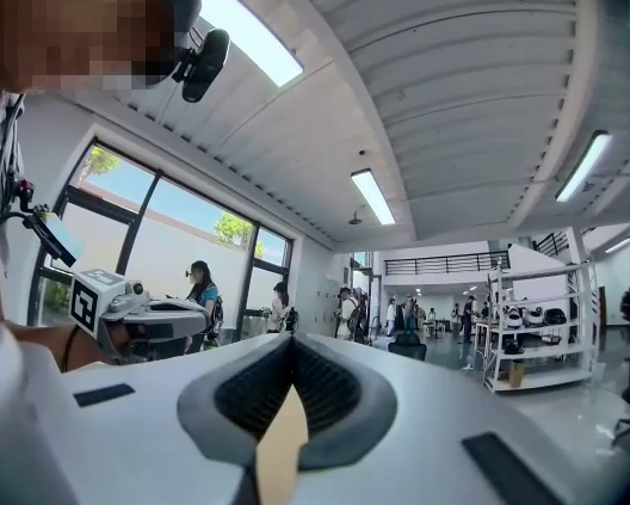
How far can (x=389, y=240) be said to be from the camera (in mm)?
3473

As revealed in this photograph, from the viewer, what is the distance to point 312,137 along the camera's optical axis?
1.54m

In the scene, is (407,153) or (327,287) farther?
(327,287)

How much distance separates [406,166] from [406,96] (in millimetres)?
841

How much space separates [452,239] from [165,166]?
4485mm

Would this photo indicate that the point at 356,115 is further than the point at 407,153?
No

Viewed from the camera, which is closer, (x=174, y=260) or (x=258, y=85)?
(x=258, y=85)

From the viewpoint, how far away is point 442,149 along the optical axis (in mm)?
1480

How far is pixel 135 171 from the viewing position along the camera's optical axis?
4.350ft

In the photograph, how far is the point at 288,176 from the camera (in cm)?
211.7

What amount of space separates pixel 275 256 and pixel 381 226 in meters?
2.01

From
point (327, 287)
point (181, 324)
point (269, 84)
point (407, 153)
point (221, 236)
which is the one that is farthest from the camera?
point (327, 287)

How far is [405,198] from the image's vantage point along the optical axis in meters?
2.08

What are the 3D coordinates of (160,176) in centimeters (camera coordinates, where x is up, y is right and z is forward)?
(87.6, -176.5, 154.0)

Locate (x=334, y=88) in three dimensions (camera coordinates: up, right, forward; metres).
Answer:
(1.219, 0.180, 1.068)

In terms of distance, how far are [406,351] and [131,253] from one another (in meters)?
3.45

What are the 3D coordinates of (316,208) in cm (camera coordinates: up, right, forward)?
(70.8, 3.5, 284.8)

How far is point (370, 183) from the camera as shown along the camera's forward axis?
1637mm

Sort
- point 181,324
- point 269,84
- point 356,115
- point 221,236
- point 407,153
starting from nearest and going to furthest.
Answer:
point 181,324, point 269,84, point 356,115, point 407,153, point 221,236

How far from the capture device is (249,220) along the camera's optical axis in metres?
2.71

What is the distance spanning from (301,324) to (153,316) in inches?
114.82

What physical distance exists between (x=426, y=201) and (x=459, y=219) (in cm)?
89.8

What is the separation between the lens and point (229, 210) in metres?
2.42
